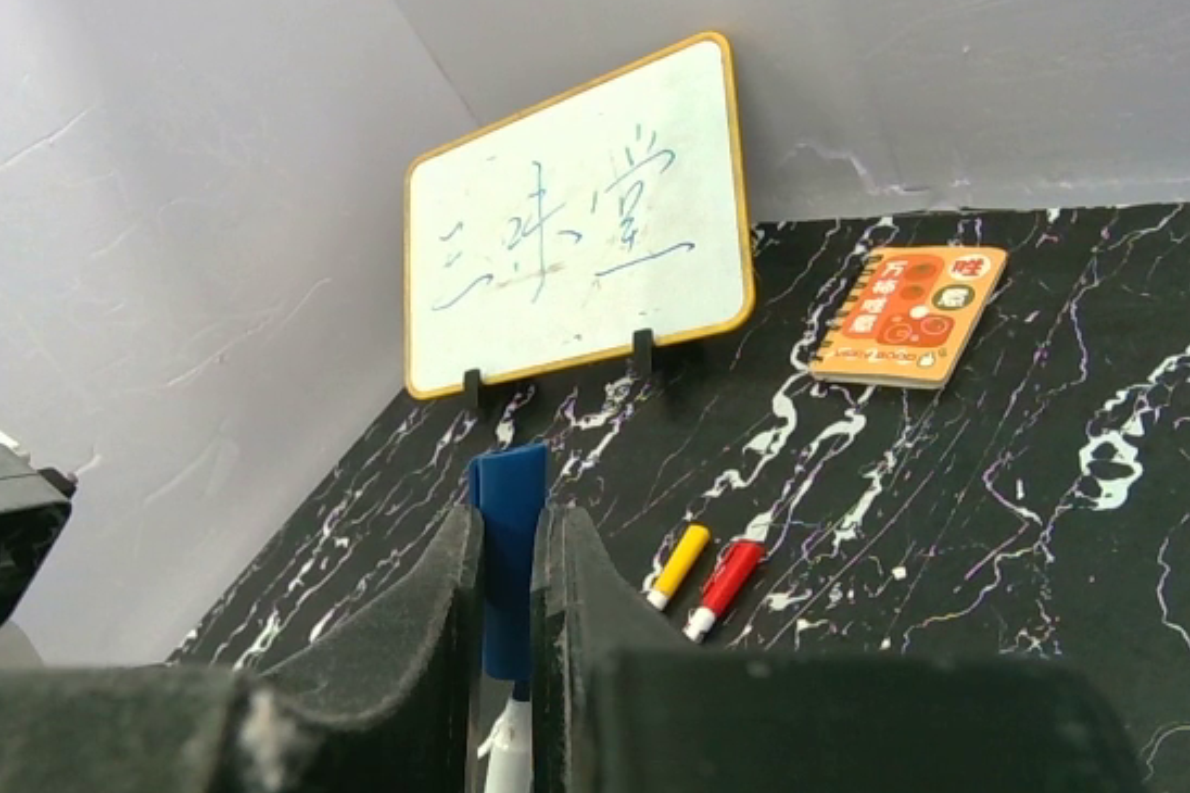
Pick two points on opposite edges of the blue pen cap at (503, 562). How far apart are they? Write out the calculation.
True span ≈ 4.0 cm
Edge pixels: (497, 677), (509, 449)
Span in pixels = √((509 − 497)² + (677 − 449)²) = 228 px
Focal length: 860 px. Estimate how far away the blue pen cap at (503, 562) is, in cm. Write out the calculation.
Distance = focal length × true span / span in pixels = 860 × 4.0 / 228 = 15.1 cm
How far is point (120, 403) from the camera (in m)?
0.655
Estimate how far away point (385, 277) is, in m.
0.780
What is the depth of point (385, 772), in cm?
4.7
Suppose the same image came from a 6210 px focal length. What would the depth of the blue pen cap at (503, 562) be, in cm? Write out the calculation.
Distance = focal length × true span / span in pixels = 6210 × 4.0 / 228 = 108.9 cm
